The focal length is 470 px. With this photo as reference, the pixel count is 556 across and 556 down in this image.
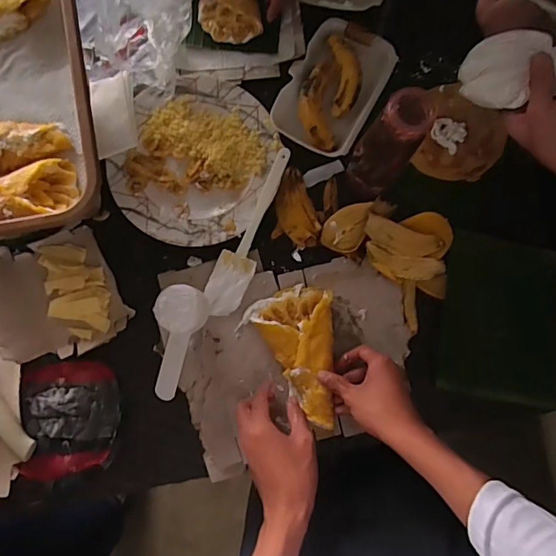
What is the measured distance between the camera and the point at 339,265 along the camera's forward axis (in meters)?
0.622

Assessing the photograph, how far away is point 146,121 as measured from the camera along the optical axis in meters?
0.624

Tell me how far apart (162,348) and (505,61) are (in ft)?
1.692

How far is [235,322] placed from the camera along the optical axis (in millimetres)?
606

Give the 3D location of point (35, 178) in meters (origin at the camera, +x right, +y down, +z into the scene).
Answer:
(-0.263, -0.108, 0.507)

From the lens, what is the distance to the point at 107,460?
58.0 centimetres

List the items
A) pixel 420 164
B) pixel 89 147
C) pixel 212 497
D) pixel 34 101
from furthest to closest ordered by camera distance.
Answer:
1. pixel 212 497
2. pixel 420 164
3. pixel 34 101
4. pixel 89 147

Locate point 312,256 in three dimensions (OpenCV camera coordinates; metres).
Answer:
(0.046, -0.029, 0.620)

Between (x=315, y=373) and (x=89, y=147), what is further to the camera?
(x=315, y=373)

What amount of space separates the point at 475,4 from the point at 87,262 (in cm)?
64.3

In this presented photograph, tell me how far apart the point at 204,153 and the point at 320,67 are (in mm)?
195

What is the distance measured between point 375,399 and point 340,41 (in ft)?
1.535

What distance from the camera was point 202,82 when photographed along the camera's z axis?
63.3 centimetres

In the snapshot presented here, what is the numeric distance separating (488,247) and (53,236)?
1.860 feet

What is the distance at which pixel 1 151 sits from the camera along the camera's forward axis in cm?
52.3

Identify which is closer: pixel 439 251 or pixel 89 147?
pixel 89 147

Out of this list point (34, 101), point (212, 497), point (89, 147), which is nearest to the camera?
point (89, 147)

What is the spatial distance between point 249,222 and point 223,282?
8.4 cm

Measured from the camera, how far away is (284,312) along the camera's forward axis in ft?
1.955

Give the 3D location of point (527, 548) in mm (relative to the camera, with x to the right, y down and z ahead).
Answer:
(189, 205, 354)

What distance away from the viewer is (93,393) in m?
0.587

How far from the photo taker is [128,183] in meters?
0.611

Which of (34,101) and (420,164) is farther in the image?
(420,164)
